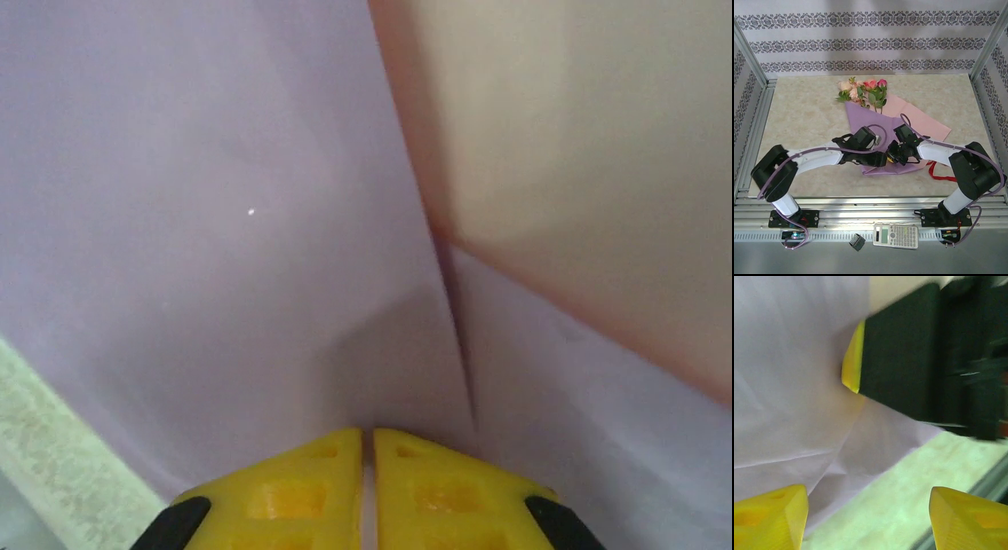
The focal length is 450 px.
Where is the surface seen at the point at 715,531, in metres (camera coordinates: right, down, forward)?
(0.057, 0.041, 0.073)

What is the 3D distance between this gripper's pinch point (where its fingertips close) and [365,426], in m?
0.006

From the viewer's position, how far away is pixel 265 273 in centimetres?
9.4

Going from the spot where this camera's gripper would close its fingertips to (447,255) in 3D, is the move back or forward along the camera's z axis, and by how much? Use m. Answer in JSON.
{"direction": "back", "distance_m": 0.018}

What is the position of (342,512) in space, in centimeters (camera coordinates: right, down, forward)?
(-0.3, 3.1, 6.0)

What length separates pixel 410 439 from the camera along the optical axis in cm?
8.3

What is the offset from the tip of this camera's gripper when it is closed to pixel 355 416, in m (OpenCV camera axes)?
(-0.003, -0.006, 0.005)

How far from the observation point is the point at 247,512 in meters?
0.061

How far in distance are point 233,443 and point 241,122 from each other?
0.082 meters

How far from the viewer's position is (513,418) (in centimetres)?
8.4

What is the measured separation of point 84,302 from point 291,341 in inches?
2.46

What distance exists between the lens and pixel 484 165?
0.065m

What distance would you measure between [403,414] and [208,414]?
0.057m

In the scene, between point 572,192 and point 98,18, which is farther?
point 98,18

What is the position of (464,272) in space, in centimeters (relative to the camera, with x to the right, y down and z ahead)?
(1.6, -0.1, 7.5)

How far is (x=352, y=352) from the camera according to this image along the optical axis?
0.092m

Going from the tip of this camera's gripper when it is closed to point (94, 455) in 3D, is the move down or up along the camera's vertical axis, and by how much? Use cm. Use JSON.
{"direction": "down", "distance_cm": 2.0}

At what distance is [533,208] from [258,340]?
2.62 inches

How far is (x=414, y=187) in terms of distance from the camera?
72 mm

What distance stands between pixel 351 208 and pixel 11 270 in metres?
0.101

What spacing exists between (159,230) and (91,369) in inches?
2.23

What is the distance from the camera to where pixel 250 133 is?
8.2 centimetres

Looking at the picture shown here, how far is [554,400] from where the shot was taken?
78 millimetres

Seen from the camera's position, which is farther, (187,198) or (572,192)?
(187,198)

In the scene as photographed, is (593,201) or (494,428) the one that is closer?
(593,201)
